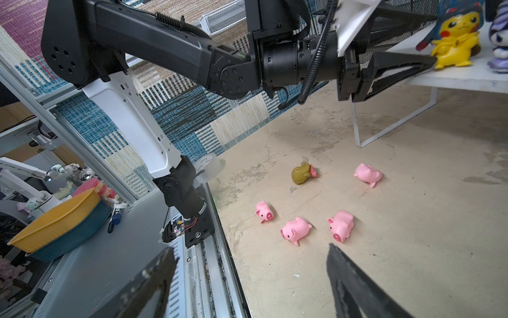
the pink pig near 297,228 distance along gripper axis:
6 inches.
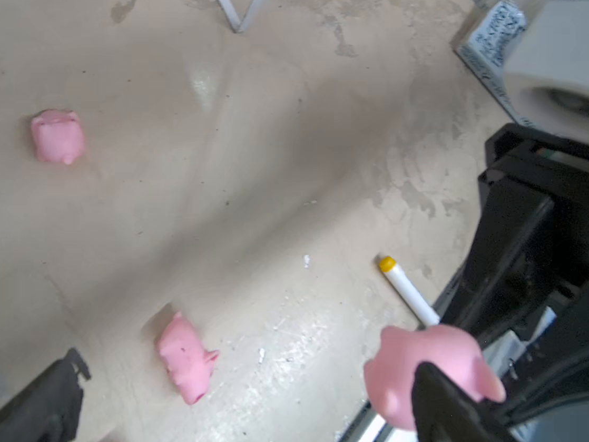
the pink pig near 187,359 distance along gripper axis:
4 inches.
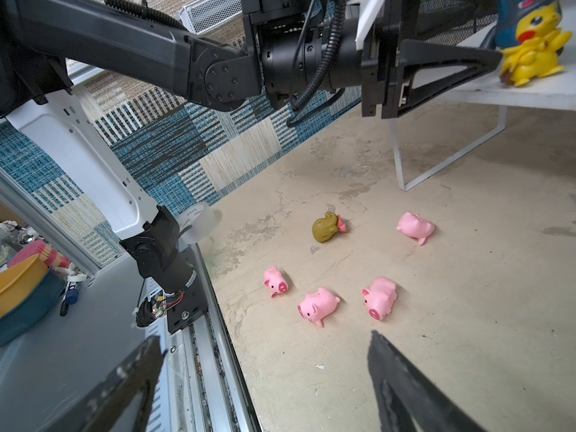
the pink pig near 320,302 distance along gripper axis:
6 inches.
